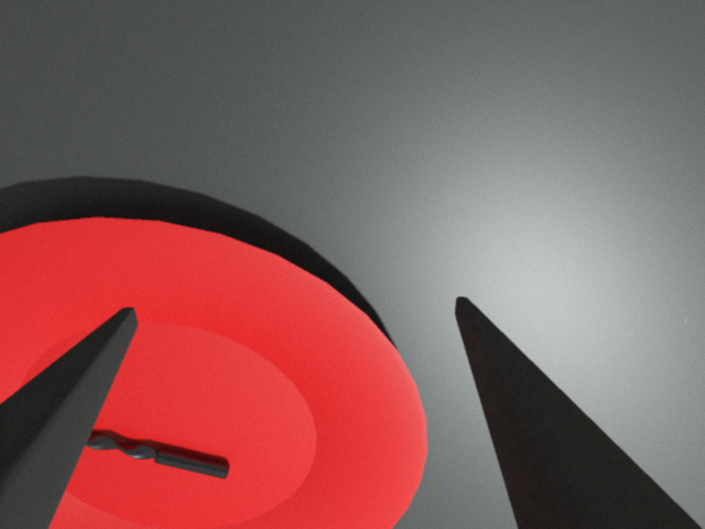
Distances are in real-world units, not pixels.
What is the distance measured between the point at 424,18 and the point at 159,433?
207 mm

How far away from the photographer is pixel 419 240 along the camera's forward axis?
198 millimetres

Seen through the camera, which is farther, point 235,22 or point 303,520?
point 303,520

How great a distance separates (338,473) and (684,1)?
0.230 m

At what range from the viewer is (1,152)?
6.99 inches

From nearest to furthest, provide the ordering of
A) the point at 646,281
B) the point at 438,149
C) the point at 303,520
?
the point at 438,149 → the point at 646,281 → the point at 303,520

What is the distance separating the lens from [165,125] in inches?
6.85

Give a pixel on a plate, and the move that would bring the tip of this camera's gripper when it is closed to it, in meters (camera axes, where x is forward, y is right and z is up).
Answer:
(215, 380), offset (0.114, -0.047, -0.040)

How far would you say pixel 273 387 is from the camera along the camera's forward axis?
22.8 cm

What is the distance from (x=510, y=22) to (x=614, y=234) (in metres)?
0.089

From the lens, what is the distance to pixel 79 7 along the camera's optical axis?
156 millimetres

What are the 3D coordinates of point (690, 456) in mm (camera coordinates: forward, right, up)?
(262, 170, -97)

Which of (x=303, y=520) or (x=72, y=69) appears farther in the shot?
(x=303, y=520)

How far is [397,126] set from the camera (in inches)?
6.92

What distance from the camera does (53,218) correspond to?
0.190 metres

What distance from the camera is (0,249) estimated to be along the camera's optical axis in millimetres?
181

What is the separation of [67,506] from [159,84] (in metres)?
0.219

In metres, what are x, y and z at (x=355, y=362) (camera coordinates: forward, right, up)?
(0.211, 0.001, -0.040)
